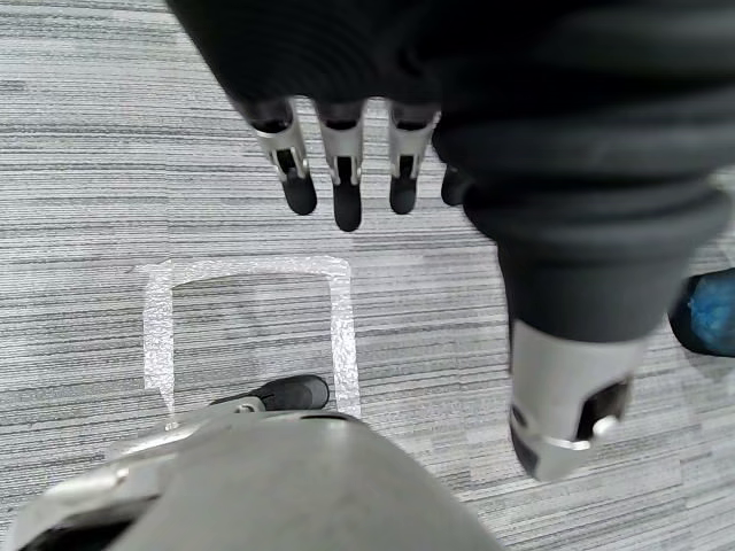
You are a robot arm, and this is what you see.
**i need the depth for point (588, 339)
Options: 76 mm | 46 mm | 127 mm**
76 mm

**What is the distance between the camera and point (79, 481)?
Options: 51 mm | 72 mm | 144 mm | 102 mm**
144 mm

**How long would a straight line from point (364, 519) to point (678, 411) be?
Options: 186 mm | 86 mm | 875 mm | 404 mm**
875 mm

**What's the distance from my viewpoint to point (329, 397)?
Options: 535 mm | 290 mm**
535 mm

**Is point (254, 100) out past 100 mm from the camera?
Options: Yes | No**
No

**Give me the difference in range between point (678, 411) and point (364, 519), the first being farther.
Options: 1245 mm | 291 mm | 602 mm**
602 mm

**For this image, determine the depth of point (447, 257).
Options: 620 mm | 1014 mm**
620 mm

